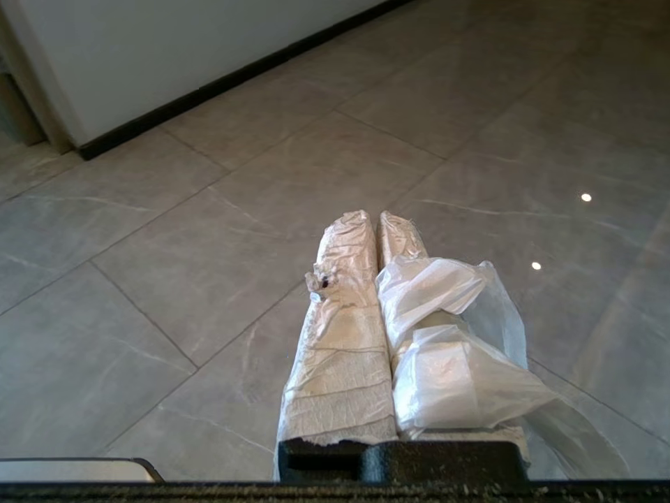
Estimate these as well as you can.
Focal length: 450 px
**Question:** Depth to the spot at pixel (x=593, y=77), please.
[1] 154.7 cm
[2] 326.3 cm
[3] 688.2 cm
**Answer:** 1

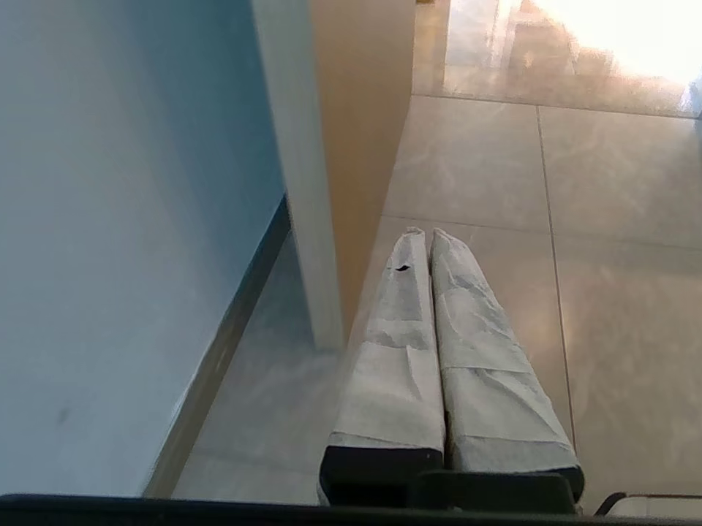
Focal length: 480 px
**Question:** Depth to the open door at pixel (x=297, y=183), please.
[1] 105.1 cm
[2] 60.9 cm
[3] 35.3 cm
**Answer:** 2

